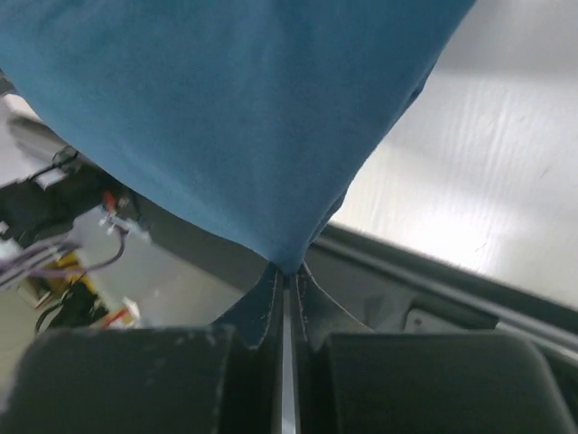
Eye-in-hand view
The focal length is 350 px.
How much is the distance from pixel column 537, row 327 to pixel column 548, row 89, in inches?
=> 7
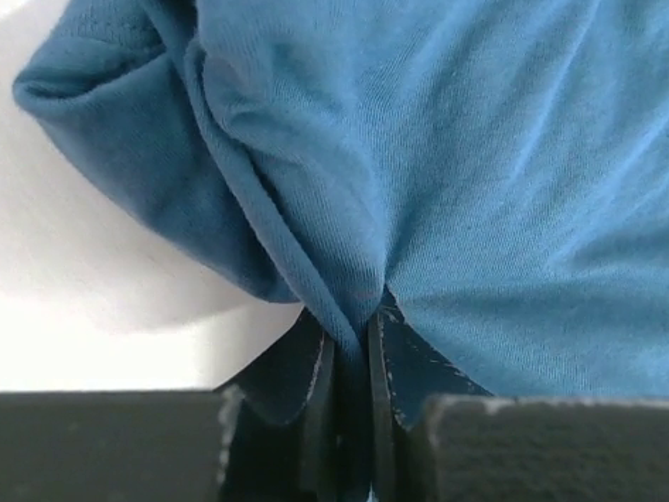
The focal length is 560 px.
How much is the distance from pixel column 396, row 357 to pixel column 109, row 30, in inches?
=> 3
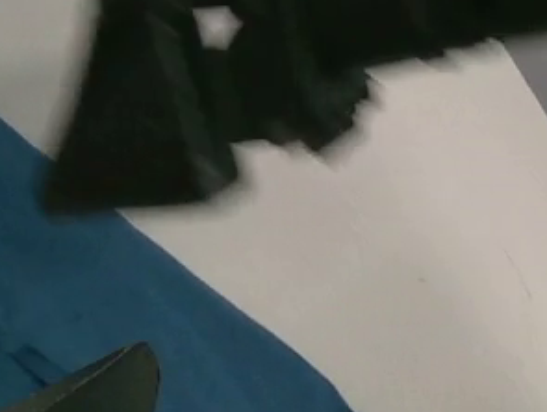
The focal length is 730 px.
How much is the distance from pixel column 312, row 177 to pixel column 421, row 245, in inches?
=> 4
